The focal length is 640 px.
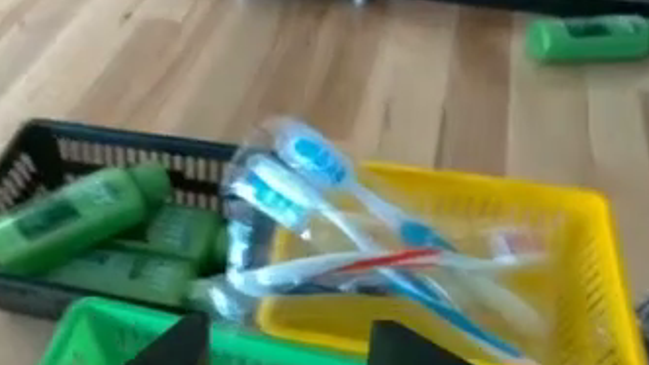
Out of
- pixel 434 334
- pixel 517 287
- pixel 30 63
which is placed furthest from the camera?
pixel 30 63

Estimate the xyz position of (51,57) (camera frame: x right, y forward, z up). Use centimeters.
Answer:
(-21.7, 48.9, 10.0)

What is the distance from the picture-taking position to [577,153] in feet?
1.466

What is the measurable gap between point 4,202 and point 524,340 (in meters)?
0.274

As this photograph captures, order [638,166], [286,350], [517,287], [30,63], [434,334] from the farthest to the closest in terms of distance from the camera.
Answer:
[30,63] → [638,166] → [517,287] → [434,334] → [286,350]

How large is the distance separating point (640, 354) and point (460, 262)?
7.7 cm

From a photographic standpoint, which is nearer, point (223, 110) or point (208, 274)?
point (208, 274)

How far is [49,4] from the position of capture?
0.549 metres

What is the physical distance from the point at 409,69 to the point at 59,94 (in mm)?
264

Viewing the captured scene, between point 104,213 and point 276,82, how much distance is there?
8.35 inches

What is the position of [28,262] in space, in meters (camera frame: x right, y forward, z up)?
(-0.142, 0.286, -0.038)

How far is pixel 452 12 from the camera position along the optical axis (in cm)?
57.0

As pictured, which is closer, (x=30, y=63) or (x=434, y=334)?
(x=434, y=334)

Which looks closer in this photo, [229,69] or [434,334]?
[434,334]

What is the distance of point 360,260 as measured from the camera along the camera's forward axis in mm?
263

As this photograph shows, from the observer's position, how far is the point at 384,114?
1.521 feet

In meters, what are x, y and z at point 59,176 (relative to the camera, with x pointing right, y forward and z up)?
(-0.158, 0.362, 0.004)

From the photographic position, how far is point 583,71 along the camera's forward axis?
1.701 ft

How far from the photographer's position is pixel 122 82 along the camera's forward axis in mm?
471

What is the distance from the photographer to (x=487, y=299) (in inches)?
11.95

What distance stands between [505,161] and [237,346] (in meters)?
0.250

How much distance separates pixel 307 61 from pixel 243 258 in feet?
0.837

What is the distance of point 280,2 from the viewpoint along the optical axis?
0.568m
